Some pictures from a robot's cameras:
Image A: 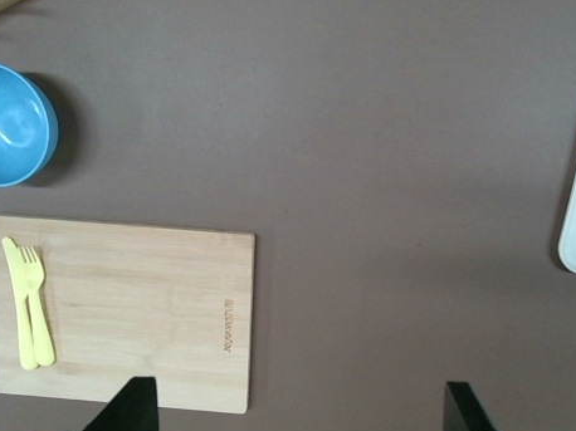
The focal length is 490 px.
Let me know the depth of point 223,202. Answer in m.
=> Around 0.603 metres
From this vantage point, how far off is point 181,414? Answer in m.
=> Around 0.655 metres
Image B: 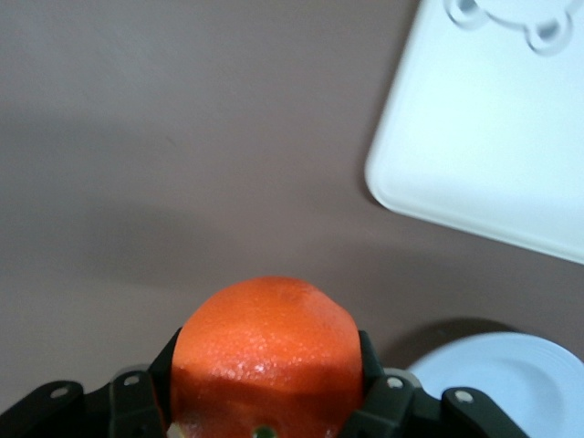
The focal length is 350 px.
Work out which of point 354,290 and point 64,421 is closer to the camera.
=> Point 64,421
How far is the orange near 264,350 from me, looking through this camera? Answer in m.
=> Around 0.115 metres
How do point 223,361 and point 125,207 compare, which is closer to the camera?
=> Point 223,361
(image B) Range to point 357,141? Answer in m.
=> Around 0.303 metres
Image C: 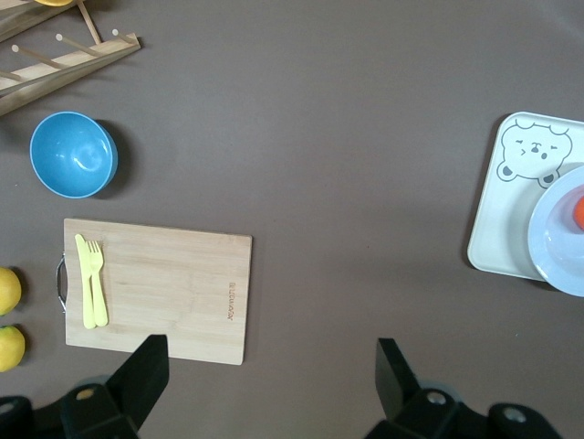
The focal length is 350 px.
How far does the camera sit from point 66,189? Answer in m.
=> Around 0.574 metres
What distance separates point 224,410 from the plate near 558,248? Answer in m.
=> Around 0.664 metres
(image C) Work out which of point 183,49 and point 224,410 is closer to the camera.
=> Point 183,49
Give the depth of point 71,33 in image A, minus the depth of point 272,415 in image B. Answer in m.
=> 0.480 metres
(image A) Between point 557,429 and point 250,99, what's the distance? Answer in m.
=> Around 0.576 metres
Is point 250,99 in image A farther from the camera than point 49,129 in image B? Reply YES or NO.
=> YES
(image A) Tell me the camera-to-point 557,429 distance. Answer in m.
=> Around 0.603 metres
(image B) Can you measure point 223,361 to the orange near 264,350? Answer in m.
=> Around 0.014 metres
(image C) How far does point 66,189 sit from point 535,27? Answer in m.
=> Around 0.793 metres
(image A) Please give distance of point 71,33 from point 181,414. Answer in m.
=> Around 0.493 metres
